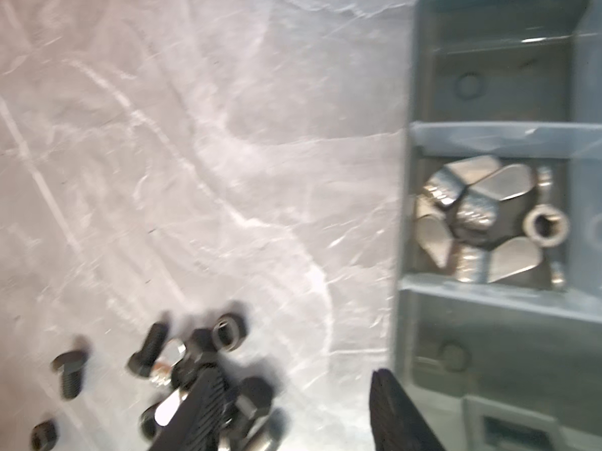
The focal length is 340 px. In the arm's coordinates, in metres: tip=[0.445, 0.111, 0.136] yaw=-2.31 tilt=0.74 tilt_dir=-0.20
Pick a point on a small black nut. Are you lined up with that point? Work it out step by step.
Small black nut: at (45, 430)
Spot straight below the gripper: (378, 312)
Error right in the image ≈ -0.292 m
Error up in the image ≈ -0.112 m
Image right, in the arm's axes = (cos(yaw), sin(yaw)) = (cos(-2.31), sin(-2.31)) = (-0.674, -0.739)
Image up, in the arm's axes = (-sin(yaw), cos(yaw)) = (0.739, -0.674)
Move = error right × image right + error up × image up = -0.292 × (-0.674, -0.739) + (-0.112) × (0.739, -0.674) = (0.114, 0.291) m
Goal = tip + move = (0.445, 0.111) + (0.114, 0.291) = (0.559, 0.402) m
Length of the move = √(0.114² + 0.291²) = 0.313 m
Lined up (within 0.02 m)? 0.313 ≥ 0.02, so no
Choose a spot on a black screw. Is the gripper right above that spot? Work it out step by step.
Black screw: at (68, 362)
Spot straight below the gripper: (378, 312)
Error right in the image ≈ -0.254 m
Error up in the image ≈ -0.052 m
Image right, in the arm's axes = (cos(yaw), sin(yaw)) = (cos(-2.31), sin(-2.31)) = (-0.674, -0.739)
Image up, in the arm's axes = (-sin(yaw), cos(yaw)) = (0.739, -0.674)
Move = error right × image right + error up × image up = -0.254 × (-0.674, -0.739) + (-0.052) × (0.739, -0.674) = (0.133, 0.223) m
Goal = tip + move = (0.445, 0.111) + (0.133, 0.223) = (0.578, 0.334) m
Length of the move = √(0.133² + 0.223²) = 0.260 m
Lined up (within 0.02 m)? 0.260 ≥ 0.02, so no
